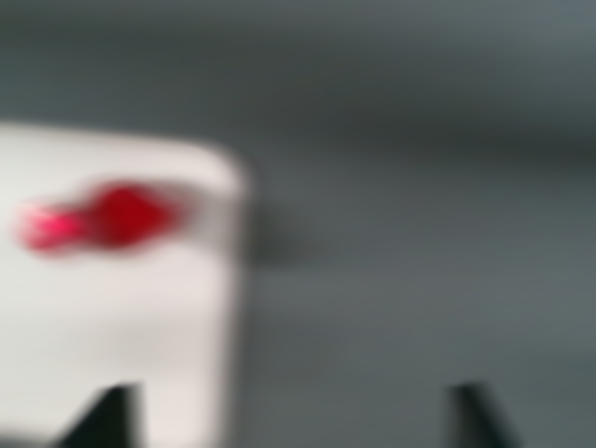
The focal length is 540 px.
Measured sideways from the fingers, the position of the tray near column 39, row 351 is 23.4 cm to the left.
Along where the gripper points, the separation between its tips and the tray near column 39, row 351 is 28.9 cm.
